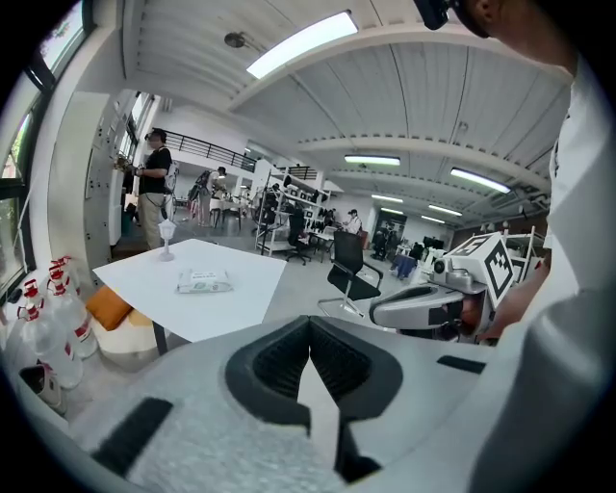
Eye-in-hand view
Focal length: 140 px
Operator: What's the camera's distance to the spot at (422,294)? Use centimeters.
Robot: 16.2 cm
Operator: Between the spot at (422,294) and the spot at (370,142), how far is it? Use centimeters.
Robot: 326.0 cm
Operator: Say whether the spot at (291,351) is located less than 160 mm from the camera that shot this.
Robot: Yes
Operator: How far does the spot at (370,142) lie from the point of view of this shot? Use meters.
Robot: 2.400 m
